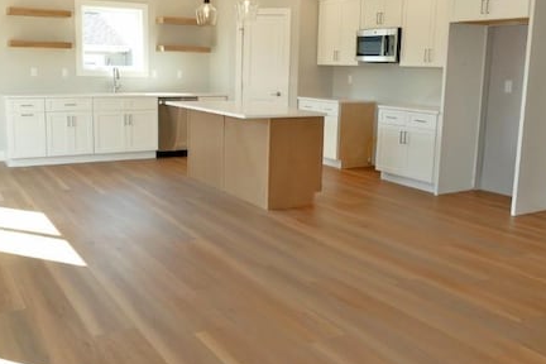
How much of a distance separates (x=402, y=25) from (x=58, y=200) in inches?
175

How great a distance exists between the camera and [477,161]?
6.66 metres

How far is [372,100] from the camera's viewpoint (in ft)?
25.8

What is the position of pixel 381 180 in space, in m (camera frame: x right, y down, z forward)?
(1.33, -0.03, 7.16)

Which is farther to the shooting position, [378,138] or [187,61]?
[187,61]

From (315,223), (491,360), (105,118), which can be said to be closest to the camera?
(491,360)

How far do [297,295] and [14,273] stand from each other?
184cm

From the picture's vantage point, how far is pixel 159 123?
8153mm

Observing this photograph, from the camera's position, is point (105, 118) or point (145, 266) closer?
point (145, 266)

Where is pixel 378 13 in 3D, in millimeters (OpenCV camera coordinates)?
(1335, -2140, 7270)

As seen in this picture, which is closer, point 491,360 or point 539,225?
point 491,360

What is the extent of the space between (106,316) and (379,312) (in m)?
1.52

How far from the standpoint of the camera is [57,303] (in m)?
3.28

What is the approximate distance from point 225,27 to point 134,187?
133 inches

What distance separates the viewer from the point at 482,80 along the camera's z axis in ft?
21.2

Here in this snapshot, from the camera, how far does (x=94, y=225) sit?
484cm

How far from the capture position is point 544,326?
126 inches

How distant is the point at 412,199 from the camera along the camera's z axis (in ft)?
20.3

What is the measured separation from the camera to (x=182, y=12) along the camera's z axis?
8.60 metres

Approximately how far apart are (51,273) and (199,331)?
1.31m

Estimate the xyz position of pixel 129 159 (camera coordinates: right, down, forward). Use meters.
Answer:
(-2.02, -0.31, 8.03)

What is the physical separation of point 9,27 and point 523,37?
6.25 meters

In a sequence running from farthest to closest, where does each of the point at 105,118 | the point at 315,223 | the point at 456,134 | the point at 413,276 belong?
the point at 105,118 → the point at 456,134 → the point at 315,223 → the point at 413,276
